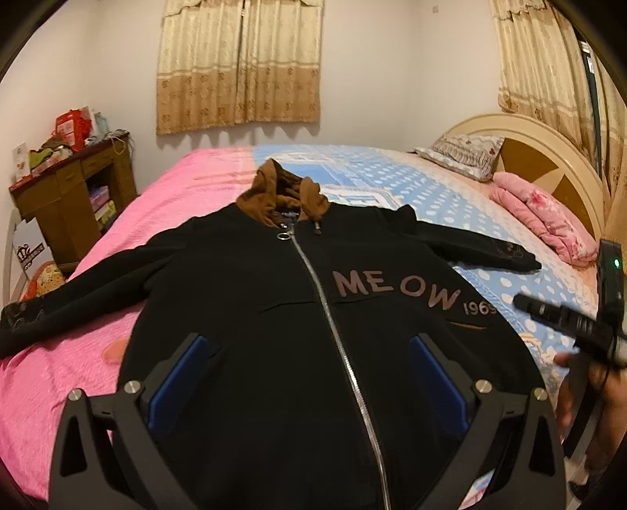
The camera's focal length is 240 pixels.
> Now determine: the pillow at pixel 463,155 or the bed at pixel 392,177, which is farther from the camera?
That's the pillow.
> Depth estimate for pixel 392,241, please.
Its depth is about 15.5 inches.
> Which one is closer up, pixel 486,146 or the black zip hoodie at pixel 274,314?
Closer: the black zip hoodie at pixel 274,314
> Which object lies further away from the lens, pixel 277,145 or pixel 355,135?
Pixel 355,135 is further.
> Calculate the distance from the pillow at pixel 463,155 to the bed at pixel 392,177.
32.1 inches or so.
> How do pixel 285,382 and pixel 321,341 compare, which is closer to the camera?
Looks like pixel 285,382.
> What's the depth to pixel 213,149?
Estimated at 45.8 inches.
